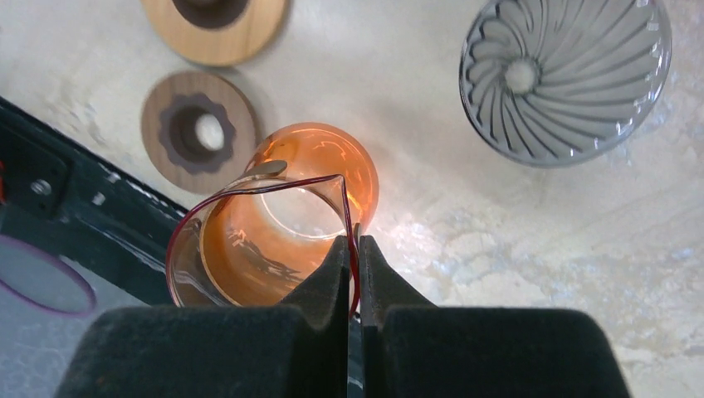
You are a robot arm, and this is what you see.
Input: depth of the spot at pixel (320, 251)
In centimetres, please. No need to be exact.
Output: 18 centimetres.
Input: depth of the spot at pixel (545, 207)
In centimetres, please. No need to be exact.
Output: 30 centimetres.
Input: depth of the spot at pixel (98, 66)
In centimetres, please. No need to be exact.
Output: 31 centimetres.
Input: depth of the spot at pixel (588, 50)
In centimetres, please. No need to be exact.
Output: 22 centimetres.
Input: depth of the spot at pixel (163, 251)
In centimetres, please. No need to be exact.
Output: 35 centimetres.
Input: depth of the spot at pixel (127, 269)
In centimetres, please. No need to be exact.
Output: 36 centimetres.
